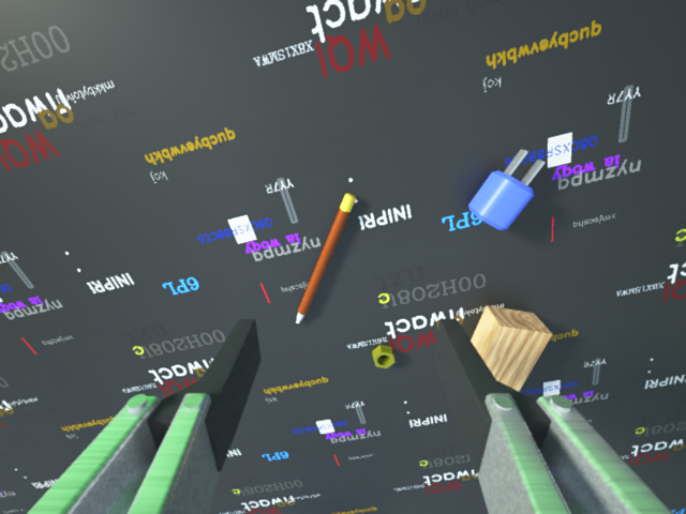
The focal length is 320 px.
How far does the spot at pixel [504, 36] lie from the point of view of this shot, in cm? 17.0 cm
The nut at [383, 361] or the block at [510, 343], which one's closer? The block
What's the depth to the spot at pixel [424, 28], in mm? 169 mm
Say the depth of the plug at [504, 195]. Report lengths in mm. 183 mm
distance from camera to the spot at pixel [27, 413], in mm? 300 mm
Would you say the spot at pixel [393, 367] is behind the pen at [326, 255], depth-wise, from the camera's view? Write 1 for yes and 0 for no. 1
